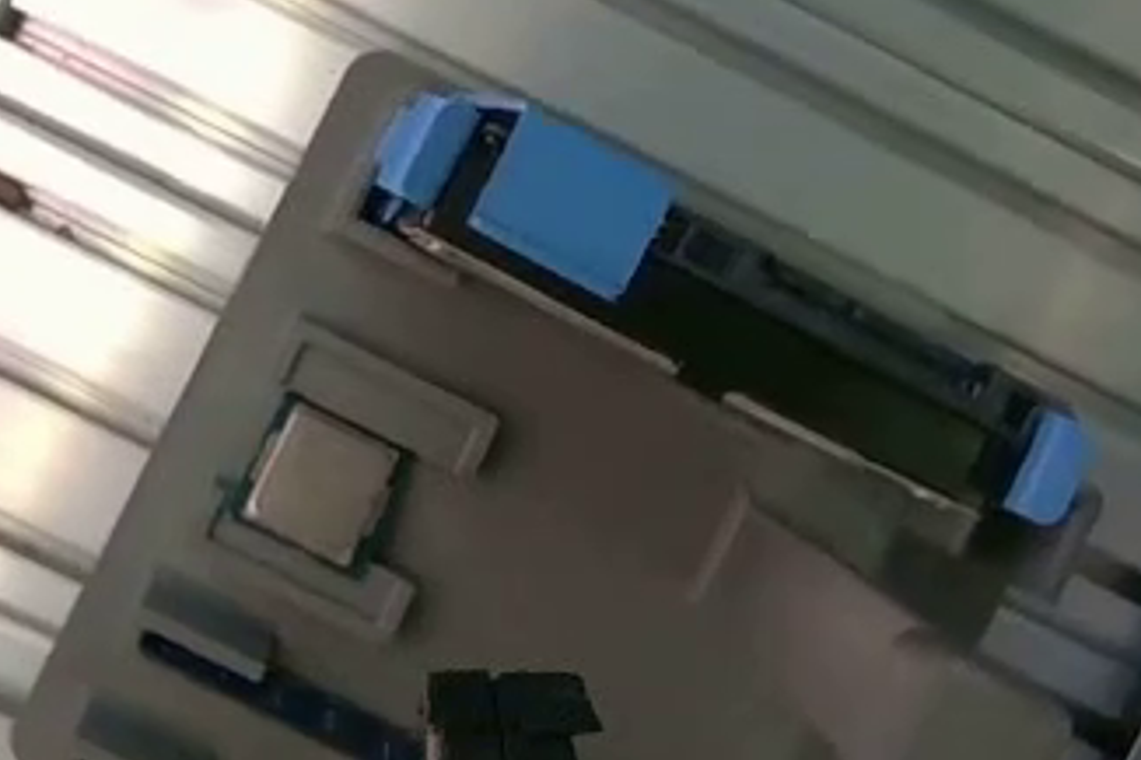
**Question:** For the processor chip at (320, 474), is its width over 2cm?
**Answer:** yes

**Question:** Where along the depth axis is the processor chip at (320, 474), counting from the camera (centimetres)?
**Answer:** approx. 35.0cm

